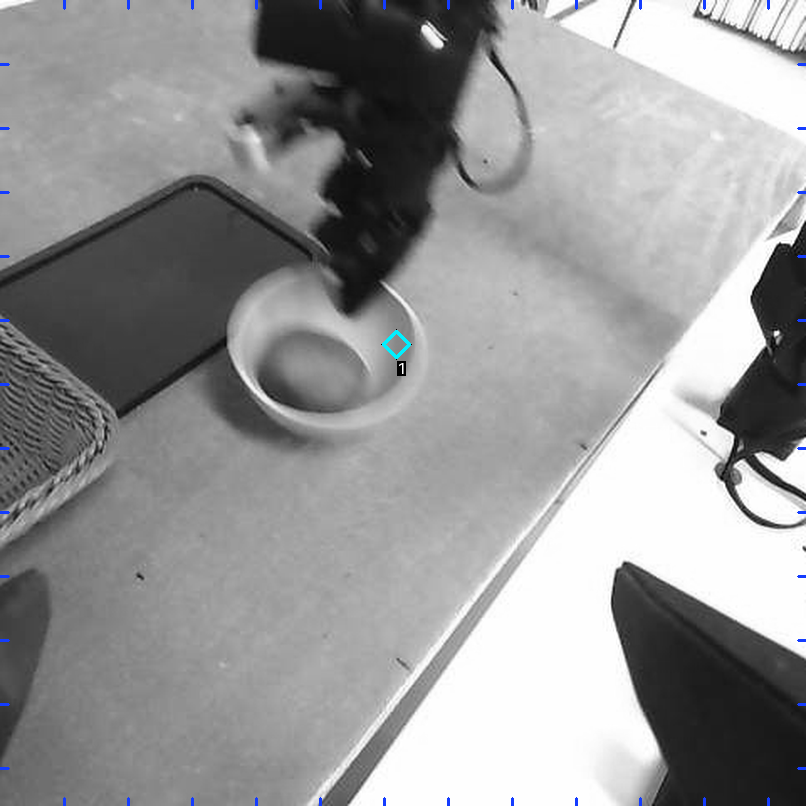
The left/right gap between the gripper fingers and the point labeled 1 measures 4.3 centimeters to the right.
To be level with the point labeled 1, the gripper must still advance 40.1 centimeters.
